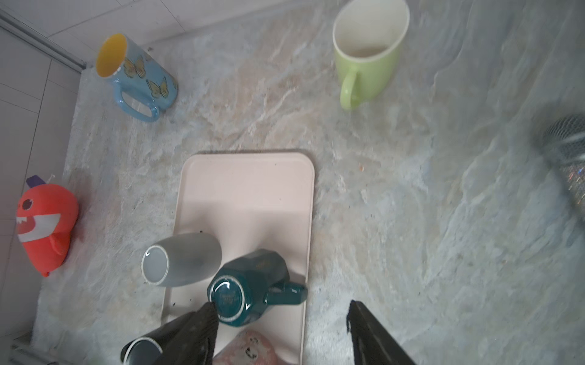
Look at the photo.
Moving your eyes downward from the top of the picture, which do you hit first: the light green mug @ (370, 26) or the handle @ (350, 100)?
the light green mug

Because of the grey ceramic mug @ (181, 260), which side of the frame is the safe lane, left or right?
right

When shrinking the frame from the right edge only, which survives the crop longest, the handle or the grey ceramic mug @ (181, 260)?
the grey ceramic mug

With y growing downward, would a filter keeping objects whose y is greater than the y of the handle keep the grey ceramic mug @ (181, 260)?
yes

Do you disagree or agree: the gripper isn't to the left of the handle in the wrist camera image.
disagree

